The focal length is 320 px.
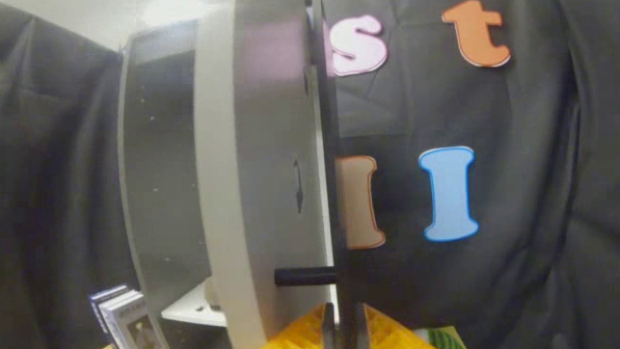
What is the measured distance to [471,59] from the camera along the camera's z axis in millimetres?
710

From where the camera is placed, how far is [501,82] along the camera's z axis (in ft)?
2.28

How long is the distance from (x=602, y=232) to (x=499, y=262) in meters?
0.32

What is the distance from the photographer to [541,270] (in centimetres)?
69.0

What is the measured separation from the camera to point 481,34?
0.69m

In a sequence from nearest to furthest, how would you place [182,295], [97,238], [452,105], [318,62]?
[318,62] < [182,295] < [452,105] < [97,238]

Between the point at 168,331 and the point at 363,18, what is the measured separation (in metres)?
1.03

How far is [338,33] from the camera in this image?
833mm

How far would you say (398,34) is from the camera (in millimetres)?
784

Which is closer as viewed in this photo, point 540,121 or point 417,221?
point 540,121

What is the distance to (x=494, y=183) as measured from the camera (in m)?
0.74

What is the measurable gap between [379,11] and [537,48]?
18.42 inches

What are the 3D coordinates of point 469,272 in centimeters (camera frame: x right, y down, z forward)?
(45.2, 32.5, 78.7)

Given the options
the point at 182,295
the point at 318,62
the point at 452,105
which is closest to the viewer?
the point at 318,62

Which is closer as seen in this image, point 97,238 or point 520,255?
point 520,255

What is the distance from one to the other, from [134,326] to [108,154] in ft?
2.59

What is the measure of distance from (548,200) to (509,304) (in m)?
0.39

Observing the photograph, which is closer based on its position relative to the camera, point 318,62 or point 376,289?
point 318,62

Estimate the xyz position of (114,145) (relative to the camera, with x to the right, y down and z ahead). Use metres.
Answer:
(-0.828, -0.144, 1.144)

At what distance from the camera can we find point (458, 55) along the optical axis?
73.0 centimetres

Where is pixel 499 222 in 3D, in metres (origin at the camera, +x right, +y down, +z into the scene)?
(0.510, 0.148, 0.736)

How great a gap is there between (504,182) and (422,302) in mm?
478

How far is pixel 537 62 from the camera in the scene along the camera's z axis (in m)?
0.63
